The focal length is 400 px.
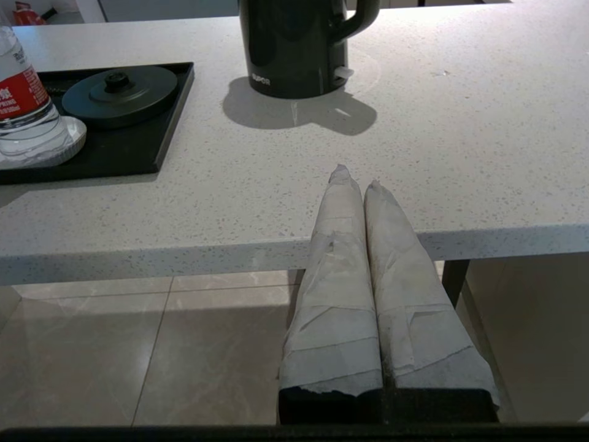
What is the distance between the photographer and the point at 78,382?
1090mm

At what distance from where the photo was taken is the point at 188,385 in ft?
3.451

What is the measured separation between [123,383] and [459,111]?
1069 mm

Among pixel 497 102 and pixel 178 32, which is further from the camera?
pixel 178 32

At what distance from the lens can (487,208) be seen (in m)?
0.314

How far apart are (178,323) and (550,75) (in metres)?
1.092

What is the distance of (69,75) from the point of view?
0.569m

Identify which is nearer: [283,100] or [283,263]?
[283,263]

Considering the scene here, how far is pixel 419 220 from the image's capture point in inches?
12.27

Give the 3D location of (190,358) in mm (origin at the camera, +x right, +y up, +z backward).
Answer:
(-285, -379, -1104)

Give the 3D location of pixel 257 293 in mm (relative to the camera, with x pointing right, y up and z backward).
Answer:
(-114, -225, -1239)

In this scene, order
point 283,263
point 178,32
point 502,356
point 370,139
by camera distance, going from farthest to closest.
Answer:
point 502,356 > point 178,32 > point 370,139 > point 283,263

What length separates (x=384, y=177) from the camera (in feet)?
1.155

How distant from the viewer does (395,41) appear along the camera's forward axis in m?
0.554

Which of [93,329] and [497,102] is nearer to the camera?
[497,102]

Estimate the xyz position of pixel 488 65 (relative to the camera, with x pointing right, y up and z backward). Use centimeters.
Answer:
(25.3, 20.2, -48.6)

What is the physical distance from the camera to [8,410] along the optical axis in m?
1.059

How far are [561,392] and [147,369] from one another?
99.5cm

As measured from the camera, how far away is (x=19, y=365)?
45.00 inches

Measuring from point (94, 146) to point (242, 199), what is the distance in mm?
190

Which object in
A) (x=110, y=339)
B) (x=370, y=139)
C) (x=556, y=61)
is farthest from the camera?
(x=110, y=339)

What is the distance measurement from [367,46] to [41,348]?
3.948ft

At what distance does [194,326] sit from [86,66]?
0.791 meters
